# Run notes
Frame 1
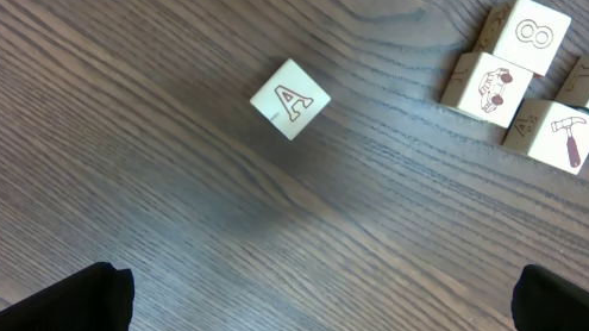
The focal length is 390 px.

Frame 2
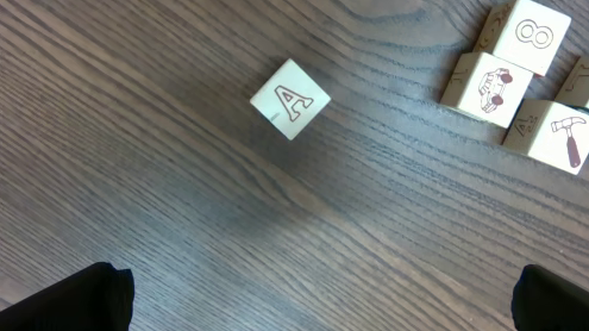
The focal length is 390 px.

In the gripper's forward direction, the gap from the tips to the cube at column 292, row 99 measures 114 millimetres.
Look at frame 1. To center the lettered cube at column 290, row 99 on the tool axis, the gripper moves 8 millimetres left and 11 millimetres up.
